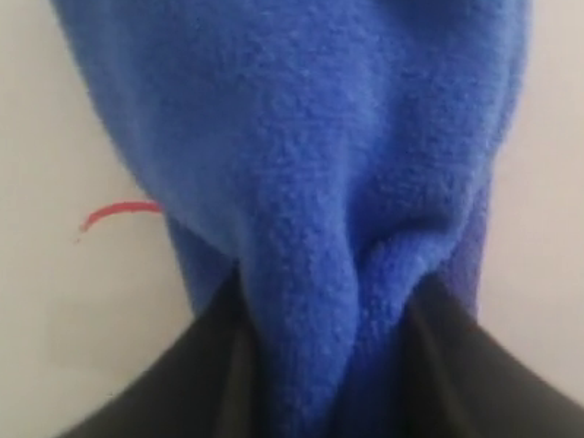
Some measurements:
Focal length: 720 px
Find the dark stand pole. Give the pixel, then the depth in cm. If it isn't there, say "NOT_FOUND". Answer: NOT_FOUND
